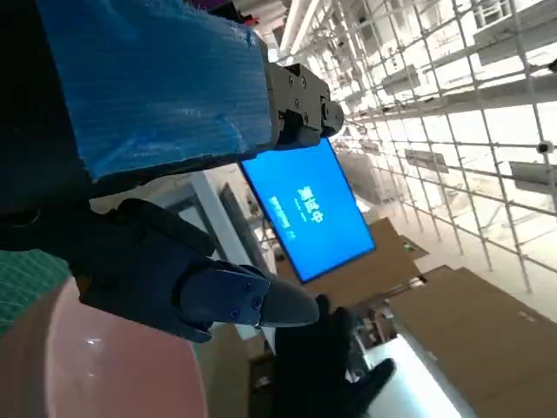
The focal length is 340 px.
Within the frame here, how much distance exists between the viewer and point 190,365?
34.6 centimetres

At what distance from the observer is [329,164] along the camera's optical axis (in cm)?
134.1

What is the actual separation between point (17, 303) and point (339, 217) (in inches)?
47.46

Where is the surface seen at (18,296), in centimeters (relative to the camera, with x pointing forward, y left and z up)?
(28.3, 21.7, -7.1)

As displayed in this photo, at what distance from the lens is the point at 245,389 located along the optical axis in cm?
303.5

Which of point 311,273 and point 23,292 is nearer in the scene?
point 23,292

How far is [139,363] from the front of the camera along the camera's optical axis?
33.2 cm

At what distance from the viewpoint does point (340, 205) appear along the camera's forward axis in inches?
54.45

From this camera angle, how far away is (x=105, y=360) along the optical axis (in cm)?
31.1

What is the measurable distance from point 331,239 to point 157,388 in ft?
3.659

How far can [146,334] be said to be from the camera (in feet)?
1.121

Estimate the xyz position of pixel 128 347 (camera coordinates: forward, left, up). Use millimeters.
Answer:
(328, 144, -132)

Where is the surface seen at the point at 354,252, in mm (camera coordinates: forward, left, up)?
(1430, -323, -171)

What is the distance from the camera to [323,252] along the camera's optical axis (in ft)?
4.558

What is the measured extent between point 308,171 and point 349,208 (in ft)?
0.787

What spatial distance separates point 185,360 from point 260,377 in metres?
3.018

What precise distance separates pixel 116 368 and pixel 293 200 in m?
1.041

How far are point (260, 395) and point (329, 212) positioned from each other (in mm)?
2184

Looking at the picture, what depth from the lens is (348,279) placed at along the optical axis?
3.777m
